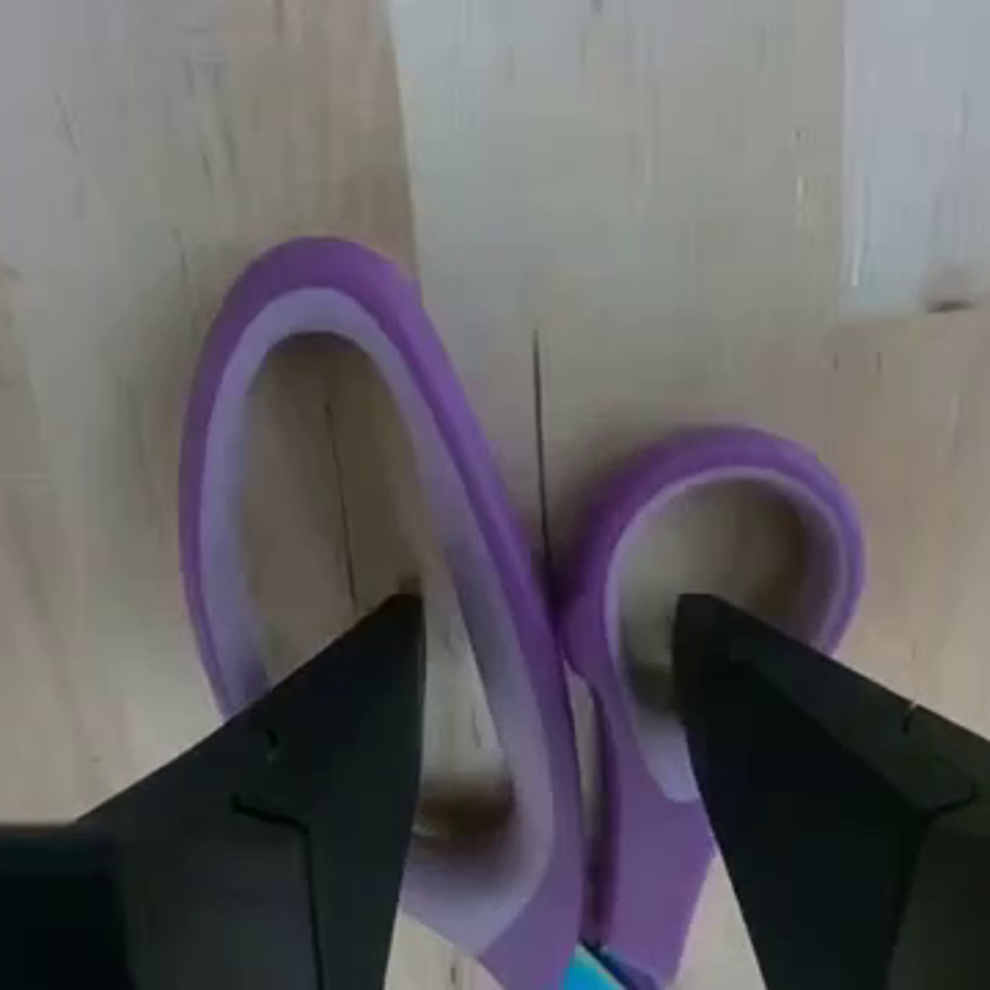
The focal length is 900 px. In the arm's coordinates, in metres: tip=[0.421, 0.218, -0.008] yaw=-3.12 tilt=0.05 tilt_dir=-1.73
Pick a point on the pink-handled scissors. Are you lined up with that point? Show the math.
Pink-handled scissors: at (526, 897)
Where the gripper would land: (571, 640)
Gap right in the picture ≈ -0.007 m
Gap up in the picture ≈ -0.026 m
Picture right, in the arm's axes = (cos(yaw), sin(yaw)) = (cos(-3.12), sin(-3.12)) = (-1.000, -0.022)
Picture up, in the arm's axes = (-sin(yaw), cos(yaw)) = (0.022, -1.000)
Move = gap right × picture right + gap up × picture up = -0.007 × (-1.000, -0.022) + (-0.026) × (0.022, -1.000) = (0.006, 0.026) m
New position = tip + move = (0.421, 0.218) + (0.006, 0.026) = (0.427, 0.244) m
Distance to move = √(0.006² + 0.026²) = 0.027 m
Lined up (within 0.02 m)? 0.027 ≥ 0.02, so no
